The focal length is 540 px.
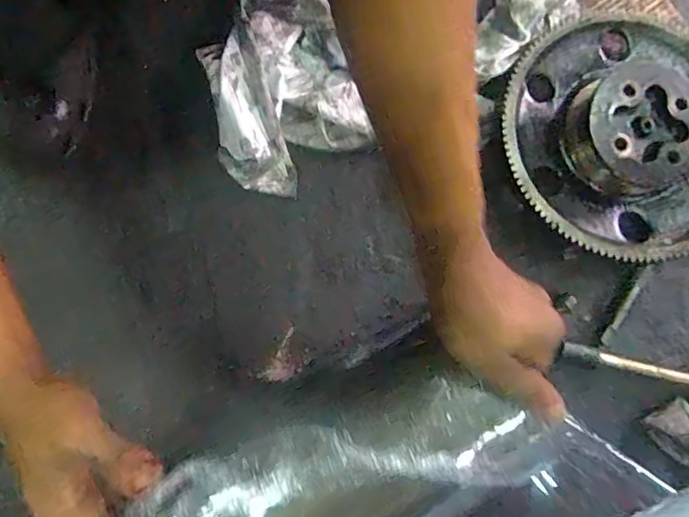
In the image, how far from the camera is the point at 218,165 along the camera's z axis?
564 millimetres

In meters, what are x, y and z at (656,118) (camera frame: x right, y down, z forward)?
(0.299, -0.135, 0.531)

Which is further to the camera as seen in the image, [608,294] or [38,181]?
[608,294]

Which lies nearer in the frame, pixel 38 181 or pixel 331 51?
pixel 38 181

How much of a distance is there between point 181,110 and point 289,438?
0.37 metres

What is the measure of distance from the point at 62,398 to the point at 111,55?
36.8 centimetres

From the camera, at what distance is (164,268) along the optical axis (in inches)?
21.27

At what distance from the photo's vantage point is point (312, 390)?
539 mm

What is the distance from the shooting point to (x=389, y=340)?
1.785 ft

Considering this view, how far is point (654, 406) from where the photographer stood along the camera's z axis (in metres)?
0.57

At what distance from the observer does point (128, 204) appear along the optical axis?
533mm

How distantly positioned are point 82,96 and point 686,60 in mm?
620

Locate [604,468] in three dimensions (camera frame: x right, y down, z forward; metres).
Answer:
(0.204, 0.165, 0.451)

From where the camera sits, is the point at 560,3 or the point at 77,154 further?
the point at 560,3

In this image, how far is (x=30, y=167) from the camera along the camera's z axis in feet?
1.60

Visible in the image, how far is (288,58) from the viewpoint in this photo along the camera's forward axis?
1.831ft

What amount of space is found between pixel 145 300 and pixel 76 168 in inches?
5.82

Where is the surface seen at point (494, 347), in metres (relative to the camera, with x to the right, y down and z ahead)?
(0.085, 0.050, 0.319)

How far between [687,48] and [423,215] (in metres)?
0.45

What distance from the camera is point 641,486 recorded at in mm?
445

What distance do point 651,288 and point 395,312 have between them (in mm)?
290
